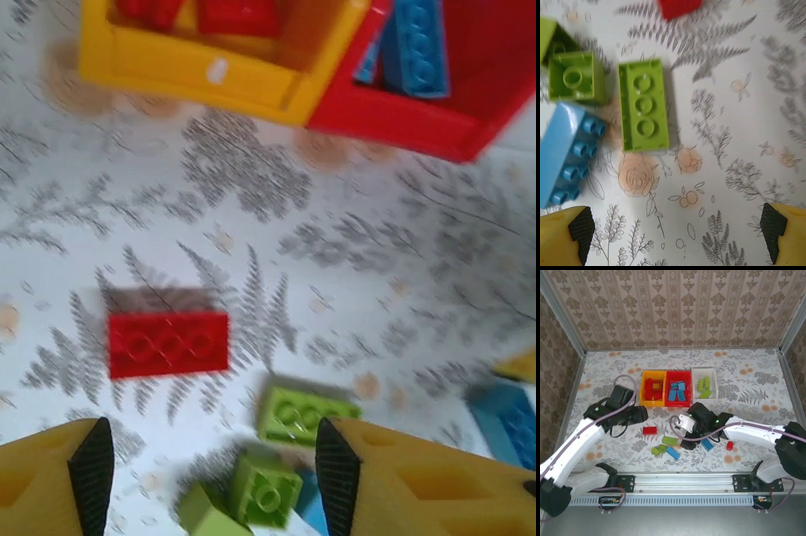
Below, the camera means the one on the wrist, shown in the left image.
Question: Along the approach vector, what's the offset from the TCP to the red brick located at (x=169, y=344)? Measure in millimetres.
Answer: 123 millimetres

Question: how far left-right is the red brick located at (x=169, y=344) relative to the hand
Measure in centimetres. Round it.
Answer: Left by 2 centimetres

